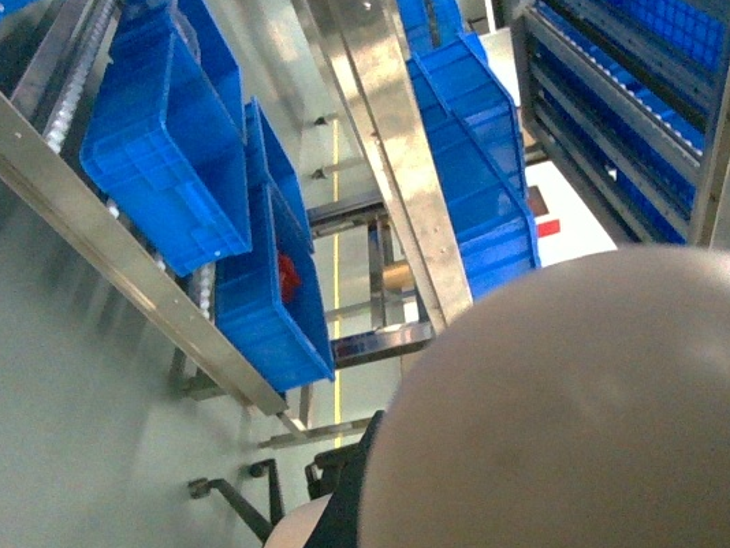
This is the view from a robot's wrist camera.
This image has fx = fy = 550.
- point (726,406) depth estimate (millimeters): 59
- point (470,503) depth from viewpoint (millimeters): 65
- point (650,208) depth from viewpoint (millimeters): 1371
- camera proximity point (194,200) vs point (245,384): point (194,200)
- greater camera distance (point (194,183), point (640,213)): point (640,213)
